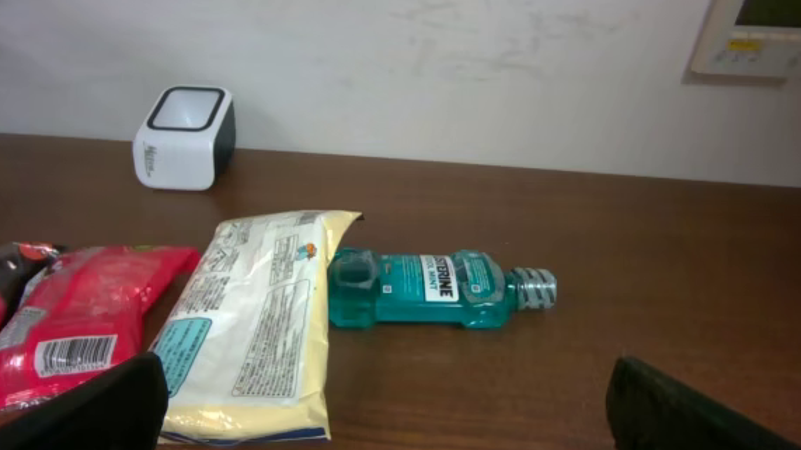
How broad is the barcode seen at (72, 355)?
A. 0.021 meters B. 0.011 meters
A. 0.021 meters
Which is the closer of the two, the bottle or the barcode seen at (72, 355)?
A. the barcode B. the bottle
A. the barcode
